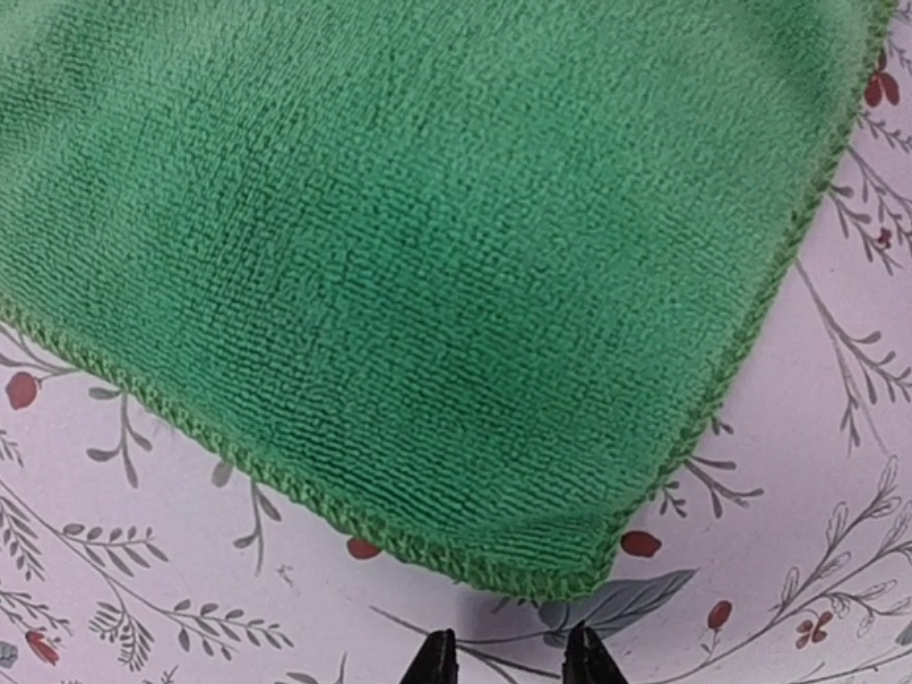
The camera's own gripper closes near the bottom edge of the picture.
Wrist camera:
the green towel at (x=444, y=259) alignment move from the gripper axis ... Left 1.0 cm, up 7.0 cm
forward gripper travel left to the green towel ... 1.1 cm
